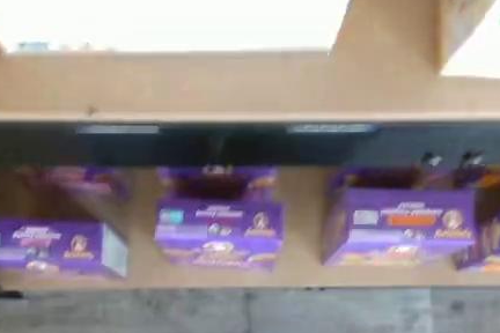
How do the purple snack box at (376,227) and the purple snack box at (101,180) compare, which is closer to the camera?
the purple snack box at (376,227)

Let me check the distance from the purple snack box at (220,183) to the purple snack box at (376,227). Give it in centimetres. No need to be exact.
approx. 21 centimeters

